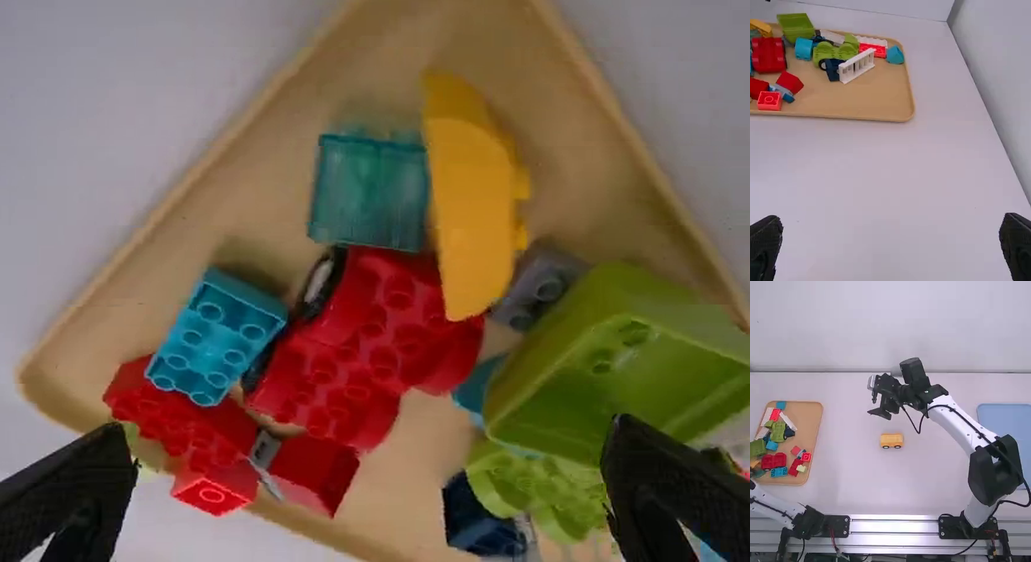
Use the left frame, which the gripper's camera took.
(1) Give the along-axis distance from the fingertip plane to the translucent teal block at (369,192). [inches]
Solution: 2.5 inches
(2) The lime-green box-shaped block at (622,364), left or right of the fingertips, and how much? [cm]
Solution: right: 9.0 centimeters
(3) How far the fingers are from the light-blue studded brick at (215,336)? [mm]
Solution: 101 millimeters
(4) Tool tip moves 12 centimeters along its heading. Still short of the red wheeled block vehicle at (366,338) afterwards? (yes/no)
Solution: no
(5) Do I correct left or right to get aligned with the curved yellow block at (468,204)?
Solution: right
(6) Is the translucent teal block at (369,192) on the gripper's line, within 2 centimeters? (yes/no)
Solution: no
